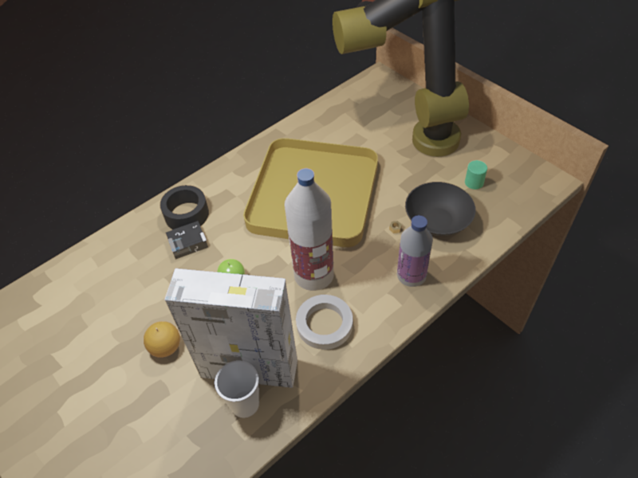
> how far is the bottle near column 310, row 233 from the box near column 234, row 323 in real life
24.5 centimeters
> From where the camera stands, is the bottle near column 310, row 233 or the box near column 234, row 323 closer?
the box
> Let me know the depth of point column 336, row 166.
149.4 centimeters
